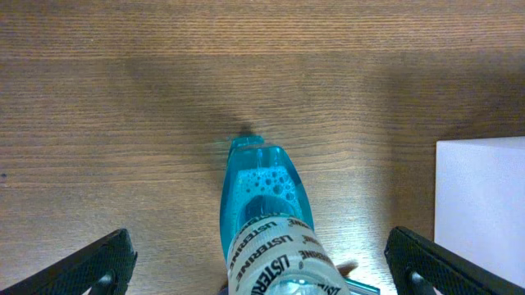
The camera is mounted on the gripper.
- How far do I need to slide sideways to line up with the mouthwash bottle near x=280, y=263 (cm)?
- 0.5 cm right
